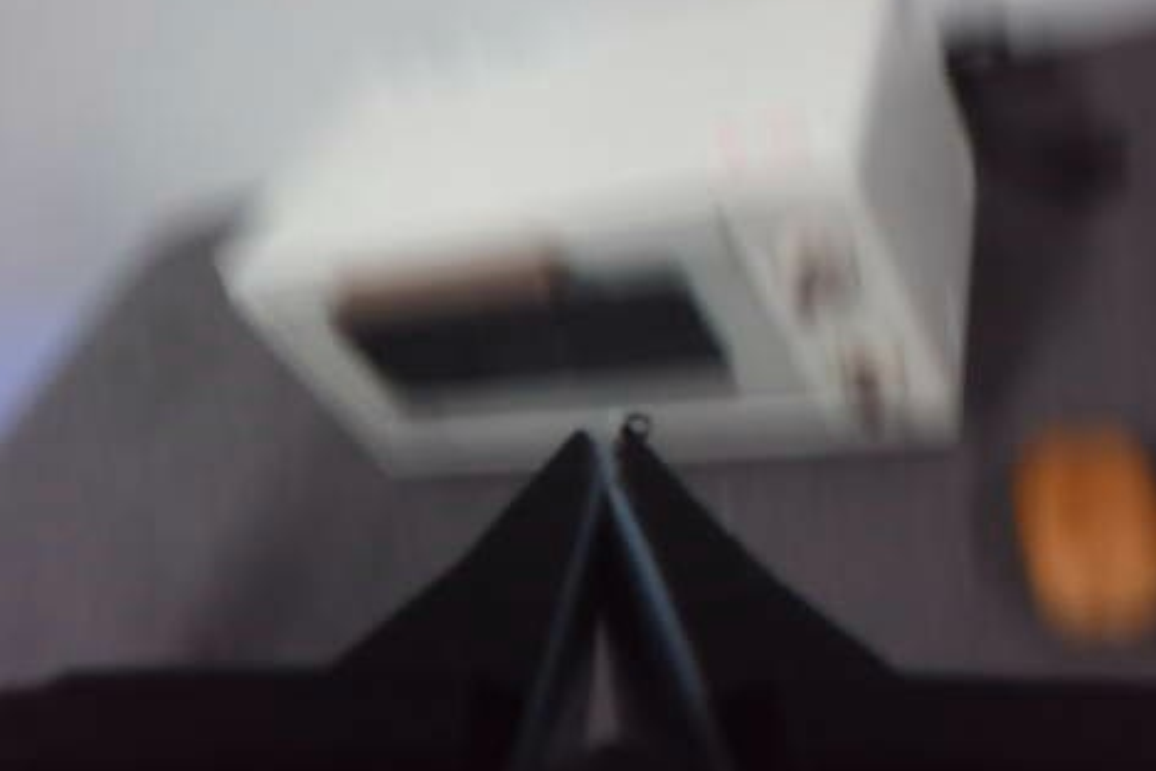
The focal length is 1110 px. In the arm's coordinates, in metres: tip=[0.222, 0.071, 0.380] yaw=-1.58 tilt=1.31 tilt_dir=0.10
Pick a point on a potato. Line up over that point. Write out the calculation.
Potato: pixel (1100, 528)
Going straight down, the gripper lands: below the image
Gap right in the image: about 0.086 m
Gap up in the image: about 0.210 m
Image right, in the arm's axes = (cos(yaw), sin(yaw)) = (cos(-1.58), sin(-1.58)) = (-0.009, -1.000)
Image up, in the arm's axes = (-sin(yaw), cos(yaw)) = (1.000, -0.009)
Move = gap right * image right + gap up * image up = 0.086 * (-0.009, -1.000) + 0.210 * (1.000, -0.009) = (0.209, -0.088) m
New position = tip + move = (0.222, 0.071) + (0.209, -0.088) = (0.431, -0.017) m
Distance to move = sqrt(0.209^2 + (-0.088)^2) = 0.227 m
Lined up already (within 0.02 m)? 0.227 >= 0.02, so no
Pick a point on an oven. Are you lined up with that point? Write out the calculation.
Oven: pixel (627, 269)
Going straight down, the gripper lands: below the image
Gap right in the image: about -0.077 m
Gap up in the image: about 0.318 m
Image right, in the arm's axes = (cos(yaw), sin(yaw)) = (cos(-1.58), sin(-1.58)) = (-0.009, -1.000)
Image up, in the arm's axes = (-sin(yaw), cos(yaw)) = (1.000, -0.009)
Move = gap right * image right + gap up * image up = -0.077 * (-0.009, -1.000) + 0.318 * (1.000, -0.009) = (0.319, 0.074) m
New position = tip + move = (0.222, 0.071) + (0.319, 0.074) = (0.541, 0.145) m
Distance to move = sqrt(0.319^2 + 0.074^2) = 0.327 m
Lined up (within 0.02 m)? 0.327 >= 0.02, so no
